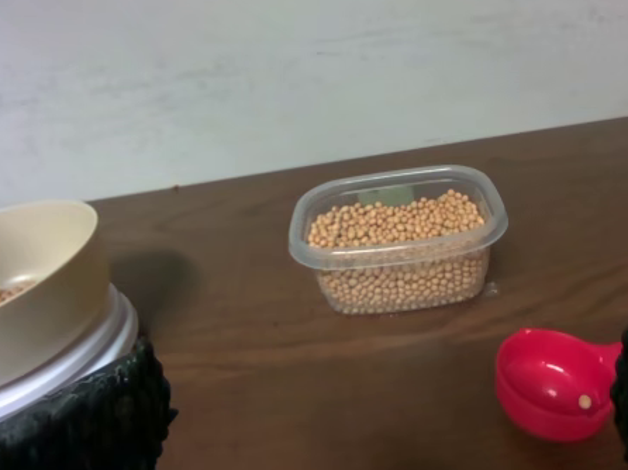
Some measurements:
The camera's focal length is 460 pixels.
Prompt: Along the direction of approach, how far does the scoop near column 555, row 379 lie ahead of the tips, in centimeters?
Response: Moving straight along its axis, the tool tip reaches the level of the scoop near column 555, row 379 after 14.0 cm.

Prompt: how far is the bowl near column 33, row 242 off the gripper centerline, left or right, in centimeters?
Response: The sideways correction needed to align the end effector with the bowl near column 33, row 242 is 28.7 cm to the left.

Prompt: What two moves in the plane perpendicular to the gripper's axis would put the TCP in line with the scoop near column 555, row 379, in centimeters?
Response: To center the scoop near column 555, row 379 on the tool axis, the gripper moves 10.5 cm to the right and 13.0 cm down.

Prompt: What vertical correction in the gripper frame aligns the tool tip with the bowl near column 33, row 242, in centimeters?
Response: The up/down offset of the bowl near column 33, row 242 from the tool axis, in the gripper's frame, is 9.9 cm down.

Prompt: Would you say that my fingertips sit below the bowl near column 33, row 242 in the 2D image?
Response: Yes.

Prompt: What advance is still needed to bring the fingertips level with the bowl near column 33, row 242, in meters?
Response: Only counting the approach direction, the bowl near column 33, row 242 is forward of the fingertip plane by 0.257 m.

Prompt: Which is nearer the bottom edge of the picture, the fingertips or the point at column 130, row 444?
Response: The point at column 130, row 444 is closer to the bottom edge than the fingertips.

